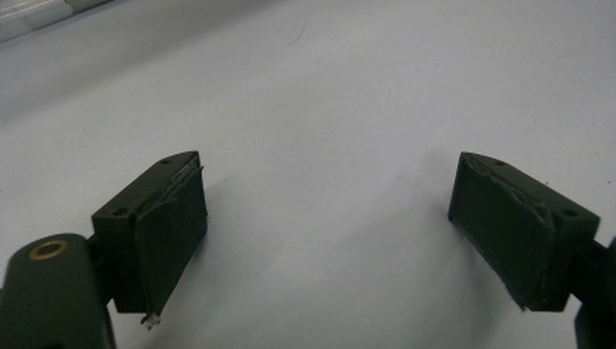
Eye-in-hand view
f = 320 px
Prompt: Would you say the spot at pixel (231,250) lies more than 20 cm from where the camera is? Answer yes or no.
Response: no

